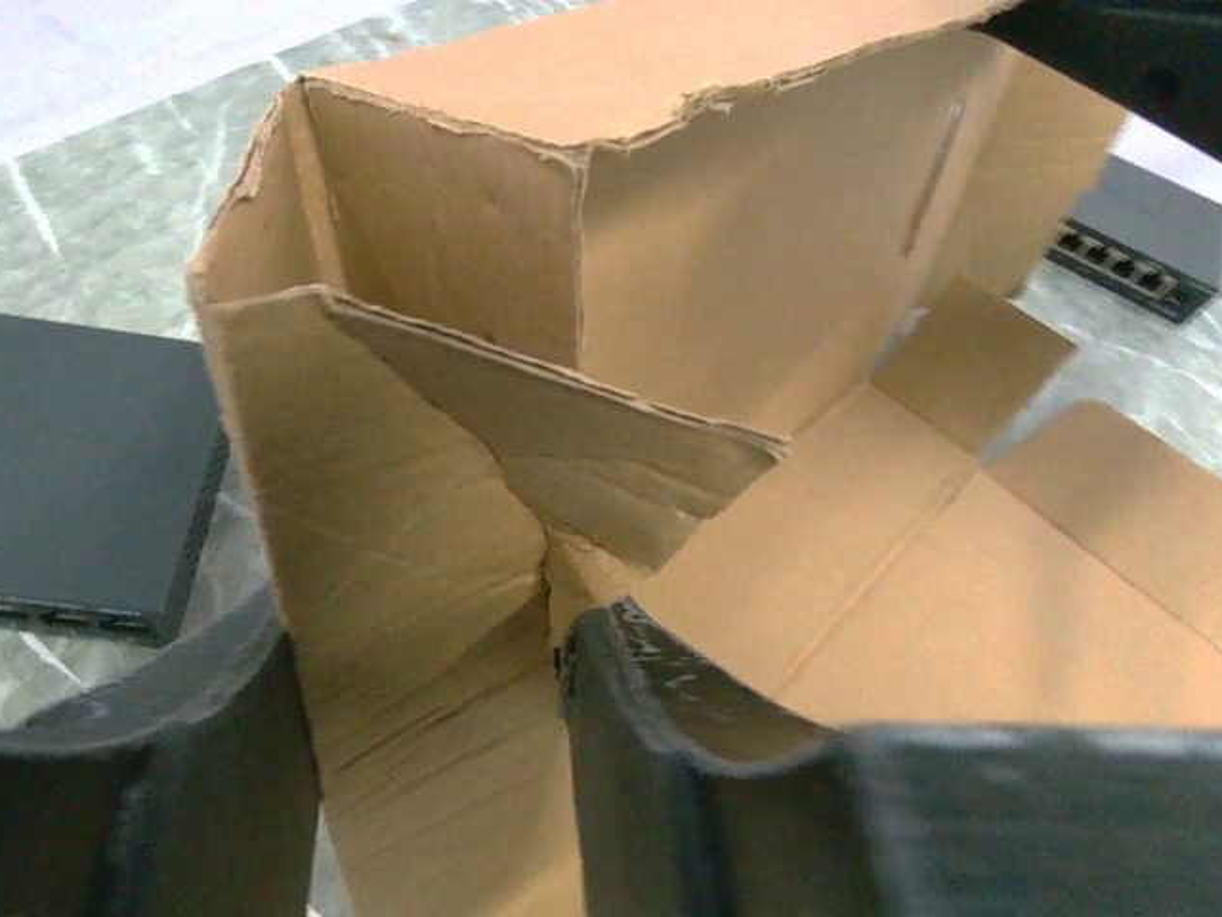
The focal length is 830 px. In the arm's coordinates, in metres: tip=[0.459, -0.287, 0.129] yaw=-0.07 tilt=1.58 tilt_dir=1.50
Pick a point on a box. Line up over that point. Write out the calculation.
Box: at (440, 276)
Going straight down, the gripper lands at: (456, 560)
Gap right in the image: about -0.010 m
Gap up in the image: about 0.007 m
Image right, in the arm's axes = (cos(yaw), sin(yaw)) = (cos(-0.07), sin(-0.07)) = (0.998, -0.070)
Image up, in the arm's axes = (-sin(yaw), cos(yaw)) = (0.070, 0.998)
Move = gap right * image right + gap up * image up = -0.010 * (0.998, -0.070) + 0.007 * (0.070, 0.998) = (-0.009, 0.008) m
Target = tip + move = (0.459, -0.287) + (-0.009, 0.008) = (0.450, -0.279) m
Distance to move = sqrt((-0.009)^2 + 0.008^2) = 0.012 m
Lined up before moving (within 0.02 m)? 0.012 < 0.02, so yes
